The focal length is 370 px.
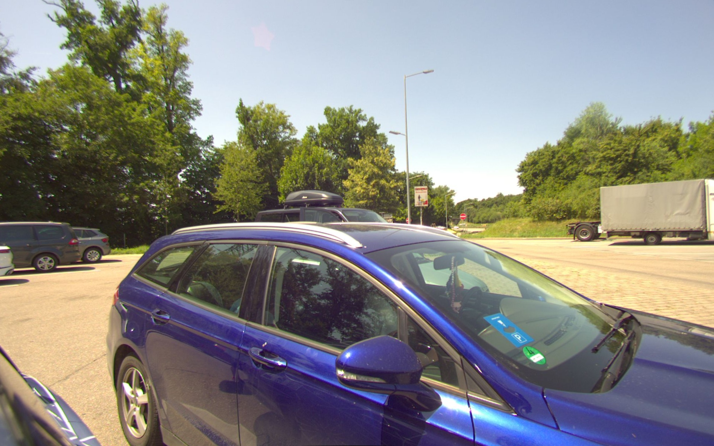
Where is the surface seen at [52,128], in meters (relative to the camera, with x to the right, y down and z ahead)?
(-20.14, -6.10, 24.98)

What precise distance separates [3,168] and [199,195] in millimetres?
20521

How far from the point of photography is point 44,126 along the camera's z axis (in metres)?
25.9

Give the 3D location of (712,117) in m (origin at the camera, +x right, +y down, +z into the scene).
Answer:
(34.17, -9.60, 35.15)

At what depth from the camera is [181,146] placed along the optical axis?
116 feet

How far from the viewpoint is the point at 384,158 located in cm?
2455

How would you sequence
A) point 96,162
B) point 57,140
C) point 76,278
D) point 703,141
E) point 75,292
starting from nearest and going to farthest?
point 75,292, point 76,278, point 57,140, point 96,162, point 703,141

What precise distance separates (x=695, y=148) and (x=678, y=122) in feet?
16.2

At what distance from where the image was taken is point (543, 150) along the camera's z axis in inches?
1890

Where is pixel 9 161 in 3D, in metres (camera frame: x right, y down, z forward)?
(-19.37, -3.33, 21.00)

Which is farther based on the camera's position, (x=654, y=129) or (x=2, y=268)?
(x=654, y=129)

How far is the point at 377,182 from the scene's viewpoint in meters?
23.7

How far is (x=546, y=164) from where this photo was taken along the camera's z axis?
4596cm

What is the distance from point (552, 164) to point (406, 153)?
27.1m

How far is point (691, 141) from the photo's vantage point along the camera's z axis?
3623 cm

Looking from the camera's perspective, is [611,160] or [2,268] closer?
[2,268]

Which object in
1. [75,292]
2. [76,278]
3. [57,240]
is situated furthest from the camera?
[57,240]

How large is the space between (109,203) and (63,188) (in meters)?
3.09

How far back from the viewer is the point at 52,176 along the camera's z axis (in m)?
24.4

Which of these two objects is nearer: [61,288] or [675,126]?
[61,288]

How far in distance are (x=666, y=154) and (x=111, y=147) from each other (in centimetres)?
4990

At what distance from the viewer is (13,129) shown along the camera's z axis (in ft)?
72.1

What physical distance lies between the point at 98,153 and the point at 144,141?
329 centimetres
